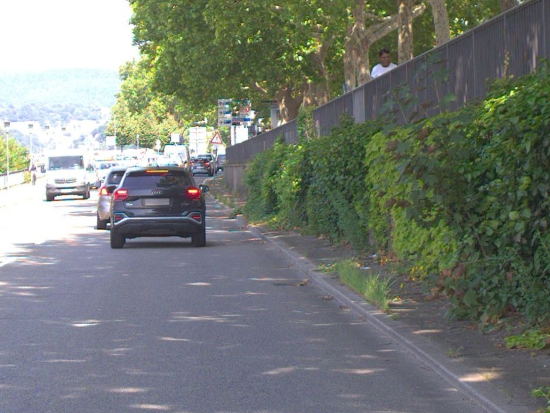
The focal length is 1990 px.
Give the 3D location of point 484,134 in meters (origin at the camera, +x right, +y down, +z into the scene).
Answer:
(1.82, -0.62, 17.42)

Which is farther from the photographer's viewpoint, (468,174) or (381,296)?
(381,296)

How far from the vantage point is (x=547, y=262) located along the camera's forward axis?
15.7 meters

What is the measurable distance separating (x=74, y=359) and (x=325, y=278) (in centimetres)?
1166

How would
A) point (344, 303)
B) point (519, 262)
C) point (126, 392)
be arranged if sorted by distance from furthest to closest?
1. point (344, 303)
2. point (519, 262)
3. point (126, 392)

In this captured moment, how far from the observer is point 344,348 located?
16.4 meters

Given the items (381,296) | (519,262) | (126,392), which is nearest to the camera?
(126,392)

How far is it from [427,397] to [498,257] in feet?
15.4

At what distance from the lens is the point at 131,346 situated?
659 inches

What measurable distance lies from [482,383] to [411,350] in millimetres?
3379

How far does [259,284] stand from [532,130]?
1208 centimetres

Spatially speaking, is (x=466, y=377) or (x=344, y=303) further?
(x=344, y=303)

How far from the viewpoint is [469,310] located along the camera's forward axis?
16872mm

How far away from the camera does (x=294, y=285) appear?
1002 inches

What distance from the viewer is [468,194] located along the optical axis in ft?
53.6

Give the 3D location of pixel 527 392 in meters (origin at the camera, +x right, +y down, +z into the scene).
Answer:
(1.54, 1.12, 12.20)

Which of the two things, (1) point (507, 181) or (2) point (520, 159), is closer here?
(2) point (520, 159)

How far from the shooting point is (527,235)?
603 inches

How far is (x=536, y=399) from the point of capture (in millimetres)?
11870

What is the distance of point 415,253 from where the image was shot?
2588cm

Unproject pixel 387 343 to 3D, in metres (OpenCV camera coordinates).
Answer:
(0.95, 1.16, 16.88)

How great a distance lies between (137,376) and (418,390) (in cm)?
215

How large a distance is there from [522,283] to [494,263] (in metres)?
1.09
